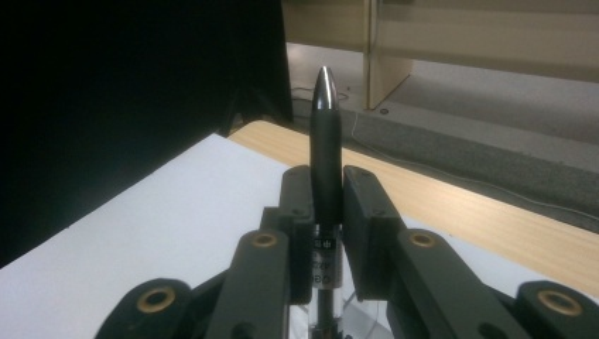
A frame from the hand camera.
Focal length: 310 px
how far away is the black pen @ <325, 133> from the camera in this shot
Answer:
8.8 centimeters from the camera.
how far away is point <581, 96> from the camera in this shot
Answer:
170.1 centimeters from the camera.
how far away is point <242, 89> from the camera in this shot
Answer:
143.4 centimeters from the camera.
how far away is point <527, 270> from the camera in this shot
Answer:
28.2 centimeters from the camera.
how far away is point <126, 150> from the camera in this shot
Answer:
100.5 centimeters from the camera.
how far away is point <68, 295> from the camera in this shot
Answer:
31.8 centimeters from the camera.
